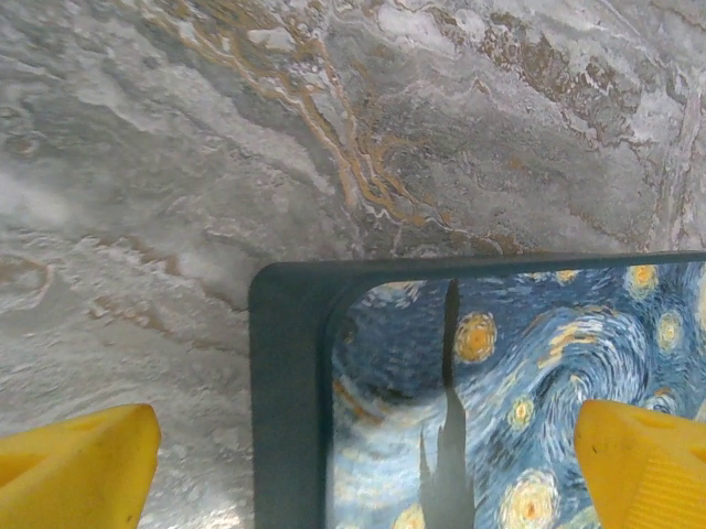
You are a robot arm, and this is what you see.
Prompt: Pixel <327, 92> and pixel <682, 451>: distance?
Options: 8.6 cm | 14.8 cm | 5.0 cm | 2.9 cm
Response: 14.8 cm

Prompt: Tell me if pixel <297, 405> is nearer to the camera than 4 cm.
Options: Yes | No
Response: No

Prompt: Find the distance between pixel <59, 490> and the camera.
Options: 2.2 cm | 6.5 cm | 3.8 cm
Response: 6.5 cm

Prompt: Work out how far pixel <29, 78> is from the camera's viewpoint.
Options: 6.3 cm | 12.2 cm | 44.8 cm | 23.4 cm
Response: 12.2 cm

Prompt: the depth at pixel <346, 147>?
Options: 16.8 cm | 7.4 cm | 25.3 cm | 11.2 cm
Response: 16.8 cm

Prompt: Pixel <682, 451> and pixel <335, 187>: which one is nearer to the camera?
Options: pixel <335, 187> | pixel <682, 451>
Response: pixel <682, 451>

